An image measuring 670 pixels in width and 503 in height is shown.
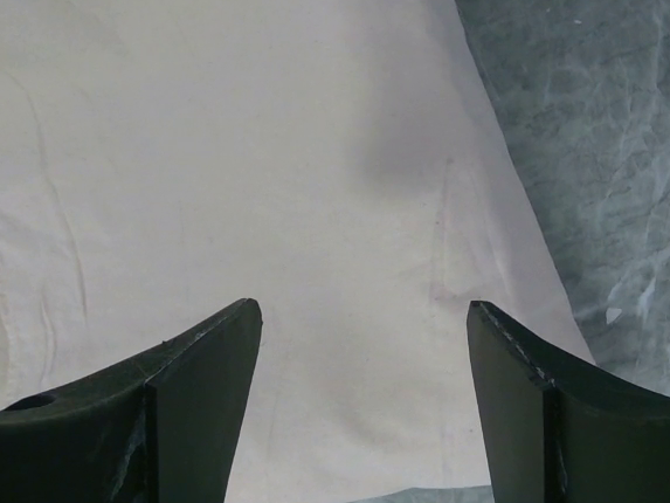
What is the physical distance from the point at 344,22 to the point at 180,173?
0.117m

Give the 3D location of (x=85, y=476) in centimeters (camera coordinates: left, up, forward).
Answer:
(3.1, -2.8, 6.7)

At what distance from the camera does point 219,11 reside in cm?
23.8

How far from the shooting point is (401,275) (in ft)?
0.707

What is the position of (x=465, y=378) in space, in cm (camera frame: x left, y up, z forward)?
(-5.4, -5.2, 20.3)

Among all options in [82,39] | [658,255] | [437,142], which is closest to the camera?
[437,142]

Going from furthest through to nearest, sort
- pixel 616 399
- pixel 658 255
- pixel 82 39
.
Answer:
pixel 82 39
pixel 658 255
pixel 616 399

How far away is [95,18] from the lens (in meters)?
0.259

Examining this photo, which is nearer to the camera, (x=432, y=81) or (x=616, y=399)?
(x=616, y=399)

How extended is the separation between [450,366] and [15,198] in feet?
0.898

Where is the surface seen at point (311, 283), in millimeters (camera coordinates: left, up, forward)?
(10, -15, 241)

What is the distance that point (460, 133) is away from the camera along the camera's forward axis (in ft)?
0.671

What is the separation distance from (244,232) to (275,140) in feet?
0.158

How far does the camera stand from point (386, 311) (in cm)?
22.1

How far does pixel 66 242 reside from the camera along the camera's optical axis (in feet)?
1.011

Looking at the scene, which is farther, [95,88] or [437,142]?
[95,88]

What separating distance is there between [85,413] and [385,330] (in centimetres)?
16.1

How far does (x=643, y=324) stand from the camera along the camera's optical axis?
0.815 feet

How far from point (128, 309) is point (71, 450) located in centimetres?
24.3

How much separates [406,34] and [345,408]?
0.534 feet

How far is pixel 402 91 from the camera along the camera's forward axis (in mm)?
212

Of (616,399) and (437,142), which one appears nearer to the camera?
(616,399)

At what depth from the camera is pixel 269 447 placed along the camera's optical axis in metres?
0.241
